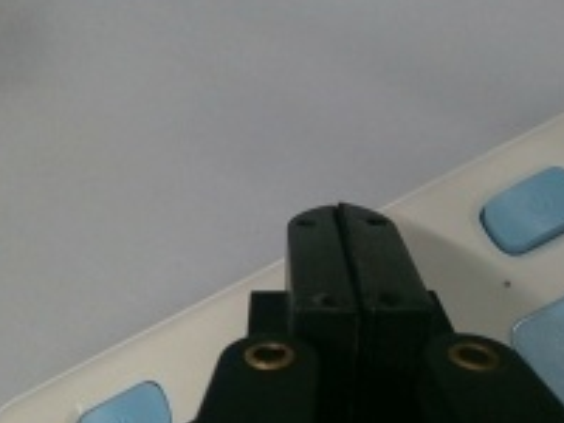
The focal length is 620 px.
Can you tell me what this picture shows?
A closed black gripper is held over a pale panel with rounded blue pieces on it, next to a plain greyish surface.
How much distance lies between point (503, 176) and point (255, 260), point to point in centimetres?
6
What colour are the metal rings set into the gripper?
Brass or gold
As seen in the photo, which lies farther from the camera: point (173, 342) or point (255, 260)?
point (255, 260)
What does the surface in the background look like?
It is a plain, smooth, light grey surface.
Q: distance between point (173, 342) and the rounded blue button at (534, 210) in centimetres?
7
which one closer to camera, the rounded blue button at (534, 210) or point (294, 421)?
point (294, 421)
